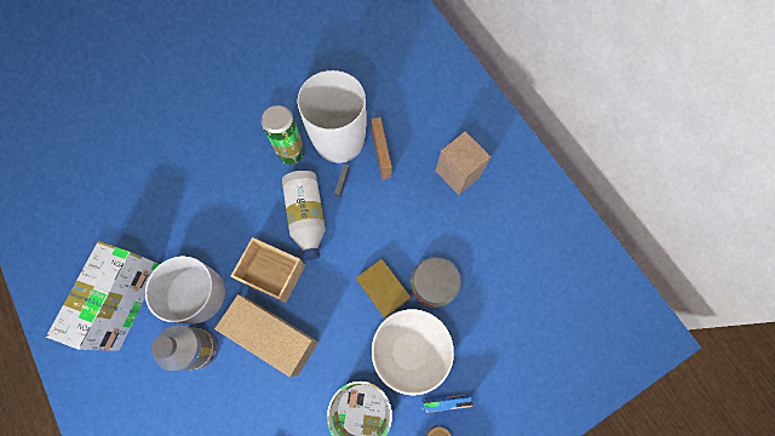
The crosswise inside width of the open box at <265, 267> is 67 millimeters.
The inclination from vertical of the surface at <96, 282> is 90 degrees.
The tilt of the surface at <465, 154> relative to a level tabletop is 0 degrees.
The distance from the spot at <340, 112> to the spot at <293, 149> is 130 millimeters.
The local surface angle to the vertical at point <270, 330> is 90 degrees.
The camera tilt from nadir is 17 degrees.
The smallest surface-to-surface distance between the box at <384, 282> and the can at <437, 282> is 9 millimeters.
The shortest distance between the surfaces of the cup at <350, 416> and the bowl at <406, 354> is 10 millimeters.
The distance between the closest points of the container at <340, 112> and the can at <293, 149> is 13 millimeters.
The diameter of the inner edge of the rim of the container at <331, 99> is 109 millimeters.
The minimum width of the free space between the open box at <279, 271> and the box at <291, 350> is 20 millimeters.
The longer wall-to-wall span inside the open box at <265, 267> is 84 millimeters.
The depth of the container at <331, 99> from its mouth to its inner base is 141 millimeters.
